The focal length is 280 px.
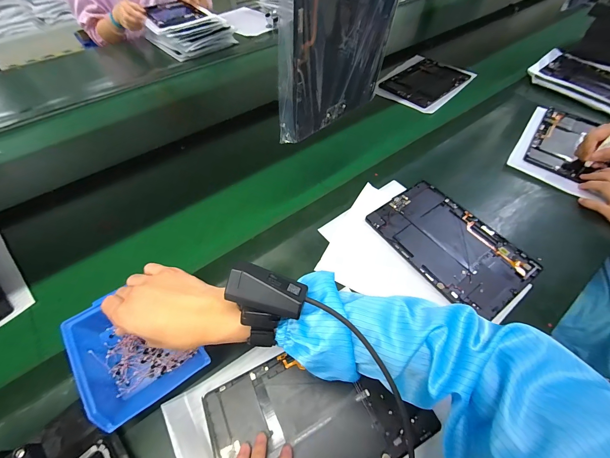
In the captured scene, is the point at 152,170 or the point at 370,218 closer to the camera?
the point at 370,218

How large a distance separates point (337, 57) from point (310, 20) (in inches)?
2.58

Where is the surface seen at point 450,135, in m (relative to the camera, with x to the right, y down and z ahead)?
(0.328, -0.211, 0.628)

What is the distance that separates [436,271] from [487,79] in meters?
0.70

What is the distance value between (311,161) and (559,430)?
0.51 metres

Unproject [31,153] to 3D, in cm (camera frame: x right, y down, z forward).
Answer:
(-66.1, -18.1, 67.2)

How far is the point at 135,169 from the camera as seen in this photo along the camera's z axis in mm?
580

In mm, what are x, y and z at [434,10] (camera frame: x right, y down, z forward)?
(613, -1036, 1321)

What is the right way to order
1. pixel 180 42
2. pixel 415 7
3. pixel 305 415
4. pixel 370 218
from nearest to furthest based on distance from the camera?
pixel 305 415
pixel 370 218
pixel 180 42
pixel 415 7

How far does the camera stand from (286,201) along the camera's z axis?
1.718 feet

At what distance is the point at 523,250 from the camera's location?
44.6 centimetres

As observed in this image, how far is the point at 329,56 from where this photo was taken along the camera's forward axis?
0.32 metres

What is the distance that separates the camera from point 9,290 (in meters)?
0.42

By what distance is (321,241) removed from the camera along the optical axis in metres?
0.47

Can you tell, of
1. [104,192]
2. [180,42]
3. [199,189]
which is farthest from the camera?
[180,42]

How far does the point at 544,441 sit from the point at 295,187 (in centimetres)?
46.0

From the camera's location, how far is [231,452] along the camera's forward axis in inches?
12.07

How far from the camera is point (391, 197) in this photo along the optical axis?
51.5 cm

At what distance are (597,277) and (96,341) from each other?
3.075ft

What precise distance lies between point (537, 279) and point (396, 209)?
0.764ft

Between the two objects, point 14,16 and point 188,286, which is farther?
point 14,16

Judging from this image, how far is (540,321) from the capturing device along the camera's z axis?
1.320 ft

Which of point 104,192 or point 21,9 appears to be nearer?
point 104,192
